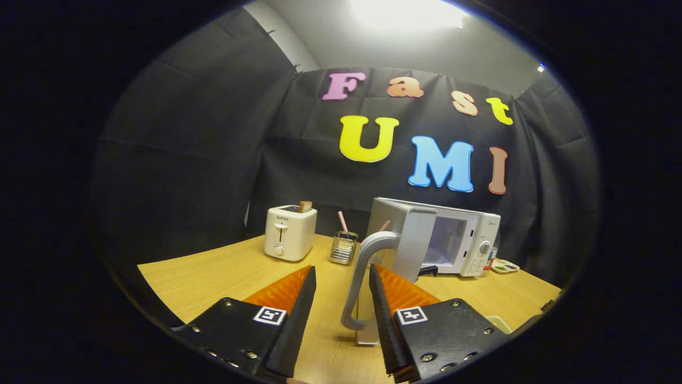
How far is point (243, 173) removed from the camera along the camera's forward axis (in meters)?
0.797

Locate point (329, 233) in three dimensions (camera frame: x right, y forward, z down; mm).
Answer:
(-81, 851, 196)

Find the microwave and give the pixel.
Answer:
(459, 242)

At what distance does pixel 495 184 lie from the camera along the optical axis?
0.689 metres

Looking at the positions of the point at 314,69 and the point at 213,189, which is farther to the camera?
the point at 314,69

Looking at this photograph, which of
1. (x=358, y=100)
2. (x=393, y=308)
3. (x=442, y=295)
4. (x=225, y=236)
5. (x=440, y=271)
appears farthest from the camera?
(x=358, y=100)

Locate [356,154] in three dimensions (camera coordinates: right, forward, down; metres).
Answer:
(0.053, 0.829, -0.247)

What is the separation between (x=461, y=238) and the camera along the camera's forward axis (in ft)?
1.436

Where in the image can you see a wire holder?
(343, 246)

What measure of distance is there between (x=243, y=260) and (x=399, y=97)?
1.152 m

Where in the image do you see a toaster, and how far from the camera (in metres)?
[290, 231], 0.466 metres

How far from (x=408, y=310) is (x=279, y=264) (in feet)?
1.532

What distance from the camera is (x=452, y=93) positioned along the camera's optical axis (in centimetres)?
75.6

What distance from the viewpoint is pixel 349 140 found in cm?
84.1

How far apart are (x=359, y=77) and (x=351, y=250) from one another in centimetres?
116.7

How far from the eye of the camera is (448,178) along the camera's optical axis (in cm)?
73.4

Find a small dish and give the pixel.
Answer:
[504,265]

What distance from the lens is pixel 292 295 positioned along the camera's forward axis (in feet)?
0.295

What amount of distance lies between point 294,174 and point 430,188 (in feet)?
2.245

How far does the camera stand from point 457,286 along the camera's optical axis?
36.5cm

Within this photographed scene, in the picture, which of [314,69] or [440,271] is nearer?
[440,271]

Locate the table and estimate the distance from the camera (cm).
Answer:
(213, 278), 28.2 cm
